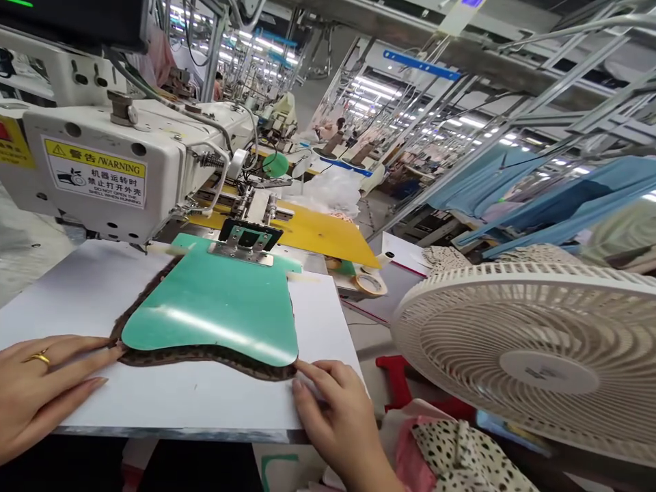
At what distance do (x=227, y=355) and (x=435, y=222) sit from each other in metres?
4.367

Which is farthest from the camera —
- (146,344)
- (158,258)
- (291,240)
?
(291,240)

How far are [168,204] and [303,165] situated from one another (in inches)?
27.78

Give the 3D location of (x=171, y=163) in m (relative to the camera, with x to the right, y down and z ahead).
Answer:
(-0.135, -0.098, 0.157)

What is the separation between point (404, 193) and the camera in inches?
217.80

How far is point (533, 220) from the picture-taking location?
2.070 metres

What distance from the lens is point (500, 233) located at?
210.4cm

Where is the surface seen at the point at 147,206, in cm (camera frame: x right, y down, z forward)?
(-17.2, -5.2, 16.8)

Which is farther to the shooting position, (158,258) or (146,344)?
(158,258)

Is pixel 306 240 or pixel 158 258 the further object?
pixel 306 240

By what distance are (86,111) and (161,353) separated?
33.0 cm

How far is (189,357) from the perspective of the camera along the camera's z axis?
0.222 metres

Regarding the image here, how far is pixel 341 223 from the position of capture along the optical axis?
32.11 inches

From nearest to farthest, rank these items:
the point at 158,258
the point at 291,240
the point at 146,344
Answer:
the point at 146,344
the point at 158,258
the point at 291,240

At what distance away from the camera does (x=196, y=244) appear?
32.6 centimetres

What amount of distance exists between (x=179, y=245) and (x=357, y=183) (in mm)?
825

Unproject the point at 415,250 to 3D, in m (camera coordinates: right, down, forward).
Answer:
(0.517, 0.035, 1.555)

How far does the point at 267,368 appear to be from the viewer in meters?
0.267

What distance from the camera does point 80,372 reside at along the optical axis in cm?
13.8

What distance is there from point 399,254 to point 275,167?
3.283 ft

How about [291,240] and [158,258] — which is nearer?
[158,258]

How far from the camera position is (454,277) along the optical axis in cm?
38.4

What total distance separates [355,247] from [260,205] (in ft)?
1.196
